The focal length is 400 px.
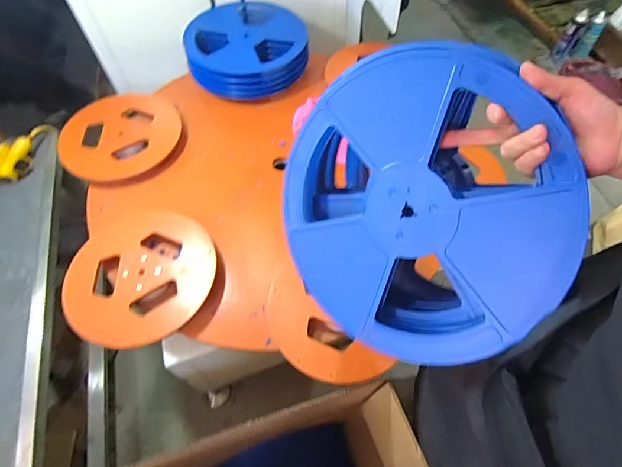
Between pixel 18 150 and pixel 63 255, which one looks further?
pixel 63 255

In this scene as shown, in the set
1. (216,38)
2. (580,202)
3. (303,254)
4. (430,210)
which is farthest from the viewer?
(216,38)

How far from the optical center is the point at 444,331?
1.393 ft

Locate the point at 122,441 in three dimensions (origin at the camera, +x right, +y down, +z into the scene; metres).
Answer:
(-0.498, 0.551, 1.125)

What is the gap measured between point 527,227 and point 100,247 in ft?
2.569

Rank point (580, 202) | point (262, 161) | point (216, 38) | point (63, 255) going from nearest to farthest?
point (580, 202) < point (262, 161) < point (216, 38) < point (63, 255)

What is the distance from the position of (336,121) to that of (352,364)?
42.6 centimetres

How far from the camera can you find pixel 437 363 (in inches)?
16.59

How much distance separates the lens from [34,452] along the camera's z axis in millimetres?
738

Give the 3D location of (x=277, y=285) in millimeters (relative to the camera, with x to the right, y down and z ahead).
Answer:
(-61, 97, 764)

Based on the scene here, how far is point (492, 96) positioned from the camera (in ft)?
1.184

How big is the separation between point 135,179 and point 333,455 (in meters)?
0.747

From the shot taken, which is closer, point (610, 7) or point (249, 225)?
point (249, 225)

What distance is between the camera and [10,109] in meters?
1.848

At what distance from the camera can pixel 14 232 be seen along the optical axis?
955mm

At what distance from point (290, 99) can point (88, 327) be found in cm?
69.8

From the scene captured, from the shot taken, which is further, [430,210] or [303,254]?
[303,254]

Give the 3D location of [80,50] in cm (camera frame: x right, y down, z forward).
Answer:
(-98.2, -78.6, 173.1)

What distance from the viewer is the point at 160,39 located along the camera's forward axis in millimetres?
1222

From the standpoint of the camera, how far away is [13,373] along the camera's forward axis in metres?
0.802

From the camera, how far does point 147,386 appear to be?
49.10 inches

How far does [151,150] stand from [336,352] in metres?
0.638

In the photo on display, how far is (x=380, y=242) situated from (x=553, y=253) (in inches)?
6.74
